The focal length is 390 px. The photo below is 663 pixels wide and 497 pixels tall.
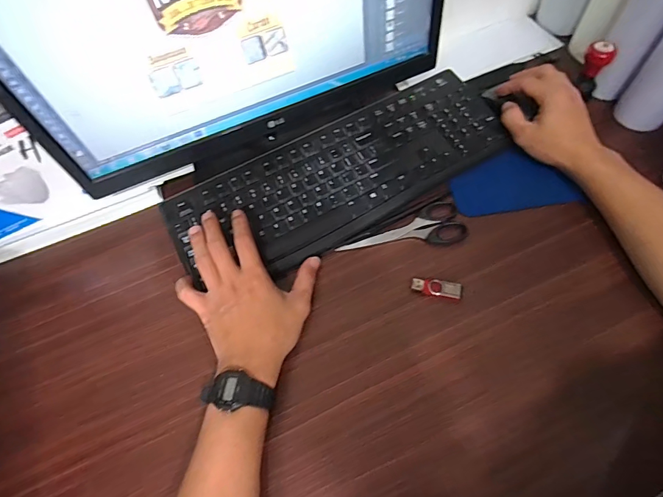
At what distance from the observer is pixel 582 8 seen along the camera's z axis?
569 mm

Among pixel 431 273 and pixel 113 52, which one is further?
pixel 431 273

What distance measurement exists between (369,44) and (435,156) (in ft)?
0.510

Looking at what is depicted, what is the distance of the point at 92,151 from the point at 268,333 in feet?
0.833

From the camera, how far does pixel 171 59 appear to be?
35.4 cm

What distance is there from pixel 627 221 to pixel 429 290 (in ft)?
0.750

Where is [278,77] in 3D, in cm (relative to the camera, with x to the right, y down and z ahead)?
(-6.0, -19.4, 43.5)

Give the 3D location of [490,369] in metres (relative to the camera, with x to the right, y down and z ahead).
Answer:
(0.158, 0.120, 0.380)

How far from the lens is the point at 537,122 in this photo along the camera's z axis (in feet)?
1.531

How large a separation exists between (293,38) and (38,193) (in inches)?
12.99

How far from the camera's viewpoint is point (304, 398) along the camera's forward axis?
0.383m

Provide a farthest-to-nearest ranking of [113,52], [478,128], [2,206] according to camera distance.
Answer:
[478,128], [2,206], [113,52]

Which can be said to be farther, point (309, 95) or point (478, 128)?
point (478, 128)

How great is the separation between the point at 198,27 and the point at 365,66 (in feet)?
0.623

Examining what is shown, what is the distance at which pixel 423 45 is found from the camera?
0.459 m

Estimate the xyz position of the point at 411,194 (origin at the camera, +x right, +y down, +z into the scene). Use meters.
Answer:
(0.098, -0.066, 0.474)

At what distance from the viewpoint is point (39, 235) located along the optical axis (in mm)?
478

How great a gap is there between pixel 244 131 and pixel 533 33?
49.8 centimetres

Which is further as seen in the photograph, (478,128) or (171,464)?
(478,128)

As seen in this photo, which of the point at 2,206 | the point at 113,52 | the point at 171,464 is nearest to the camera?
the point at 113,52

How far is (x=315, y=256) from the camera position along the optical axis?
442 mm

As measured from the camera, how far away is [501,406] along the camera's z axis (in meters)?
0.368

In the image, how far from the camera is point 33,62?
0.314 meters
